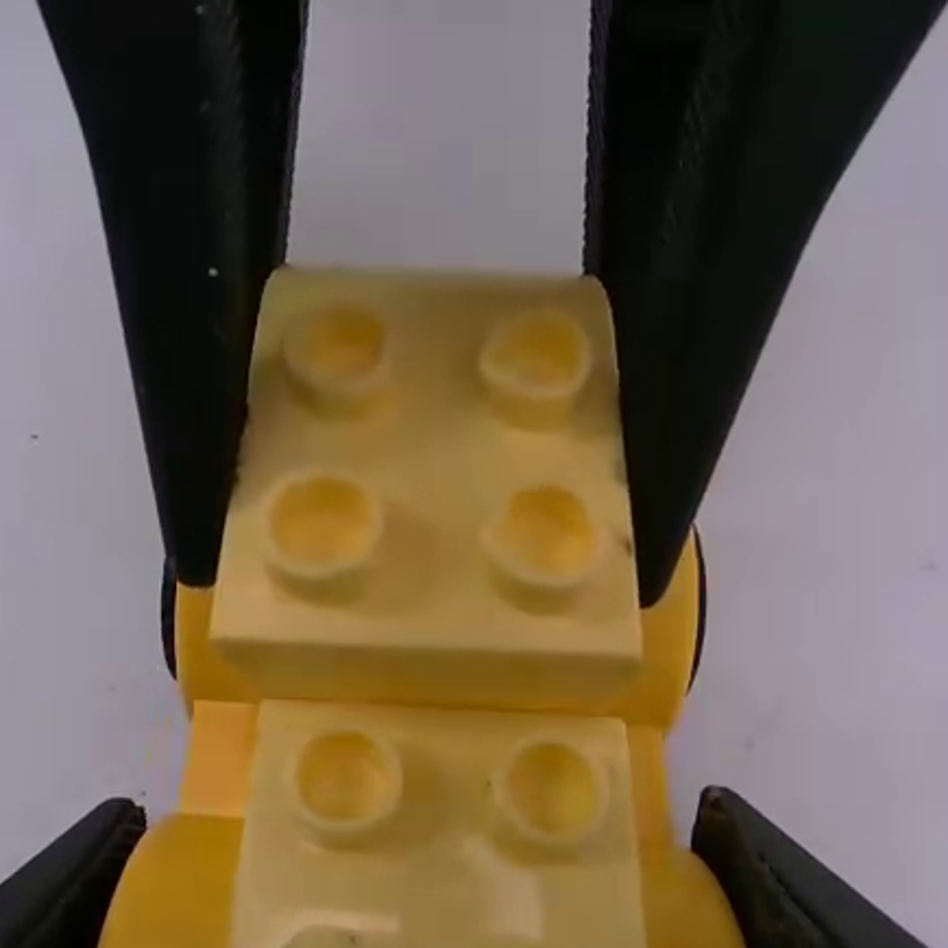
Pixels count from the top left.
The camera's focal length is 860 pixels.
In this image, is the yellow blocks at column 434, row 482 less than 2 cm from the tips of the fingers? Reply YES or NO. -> NO
